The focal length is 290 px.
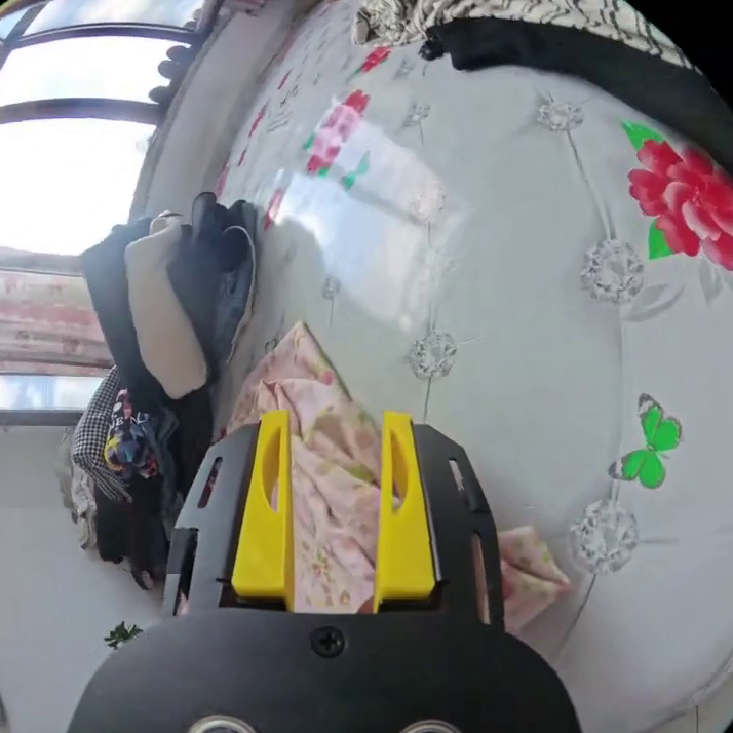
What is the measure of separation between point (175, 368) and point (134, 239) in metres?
0.32

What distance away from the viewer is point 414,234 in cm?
25.4

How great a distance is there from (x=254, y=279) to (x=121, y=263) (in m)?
0.29

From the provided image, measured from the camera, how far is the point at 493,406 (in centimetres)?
17.9

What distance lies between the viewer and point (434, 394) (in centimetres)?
21.4

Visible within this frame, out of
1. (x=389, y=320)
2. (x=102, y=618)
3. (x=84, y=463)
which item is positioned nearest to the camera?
(x=389, y=320)

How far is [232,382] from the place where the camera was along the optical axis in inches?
24.51

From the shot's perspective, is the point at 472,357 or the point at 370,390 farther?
the point at 370,390

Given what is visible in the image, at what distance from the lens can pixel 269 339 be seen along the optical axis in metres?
0.48

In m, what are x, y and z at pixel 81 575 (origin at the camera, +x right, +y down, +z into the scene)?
(-1.686, 1.186, 0.836)

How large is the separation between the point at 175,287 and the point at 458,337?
0.58m

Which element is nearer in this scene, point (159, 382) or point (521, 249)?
point (521, 249)

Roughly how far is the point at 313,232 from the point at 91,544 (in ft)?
7.04

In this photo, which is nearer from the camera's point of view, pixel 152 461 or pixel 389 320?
pixel 389 320

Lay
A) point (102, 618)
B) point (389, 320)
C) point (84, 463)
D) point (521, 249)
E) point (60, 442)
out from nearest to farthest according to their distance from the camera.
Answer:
point (521, 249) < point (389, 320) < point (84, 463) < point (102, 618) < point (60, 442)

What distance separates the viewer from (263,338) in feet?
1.63

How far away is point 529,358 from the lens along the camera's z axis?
6.56 inches

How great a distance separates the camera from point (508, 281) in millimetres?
184

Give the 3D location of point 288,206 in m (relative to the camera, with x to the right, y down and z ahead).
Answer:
(-0.134, -0.307, 0.497)

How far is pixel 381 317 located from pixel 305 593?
1.159ft

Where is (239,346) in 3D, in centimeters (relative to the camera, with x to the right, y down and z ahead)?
(-28.1, -5.2, 60.7)

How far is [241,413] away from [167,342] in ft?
0.81

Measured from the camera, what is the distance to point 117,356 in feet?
1.71
